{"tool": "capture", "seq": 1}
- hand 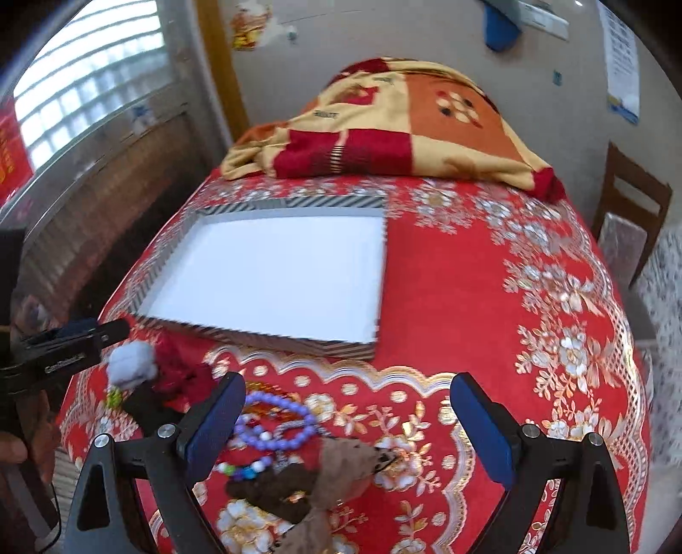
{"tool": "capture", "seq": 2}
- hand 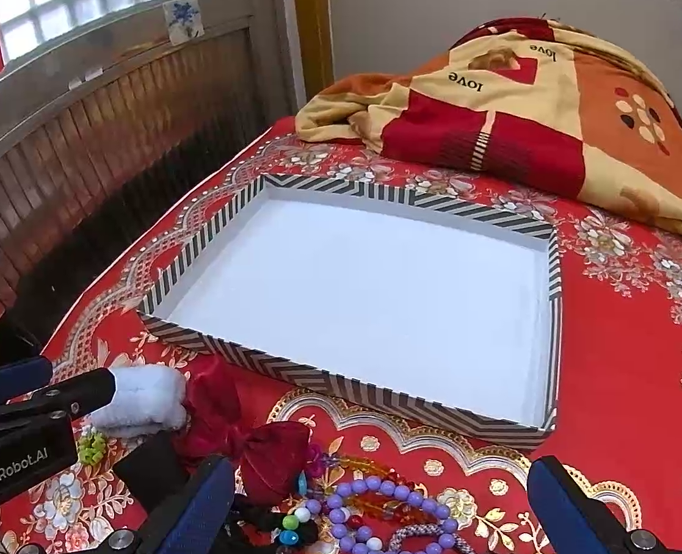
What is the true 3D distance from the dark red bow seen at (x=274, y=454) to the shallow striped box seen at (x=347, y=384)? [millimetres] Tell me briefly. It comes to 64 millimeters.
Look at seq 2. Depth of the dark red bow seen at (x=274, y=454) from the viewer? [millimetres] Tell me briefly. Close to 205 millimeters.
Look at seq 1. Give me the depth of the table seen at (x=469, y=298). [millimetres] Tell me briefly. 274 millimeters from the camera.
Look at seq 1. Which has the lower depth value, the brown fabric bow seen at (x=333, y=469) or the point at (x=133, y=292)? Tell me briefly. The brown fabric bow seen at (x=333, y=469), I think.
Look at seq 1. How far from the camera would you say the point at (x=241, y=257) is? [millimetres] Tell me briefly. Close to 353 millimeters.
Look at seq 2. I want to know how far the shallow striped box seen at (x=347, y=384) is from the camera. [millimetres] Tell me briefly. Estimated at 229 millimeters.
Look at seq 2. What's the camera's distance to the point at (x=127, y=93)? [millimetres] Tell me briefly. Approximately 466 millimeters.
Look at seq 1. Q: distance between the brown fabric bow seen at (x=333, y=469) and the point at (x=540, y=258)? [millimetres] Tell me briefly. Close to 371 millimeters.
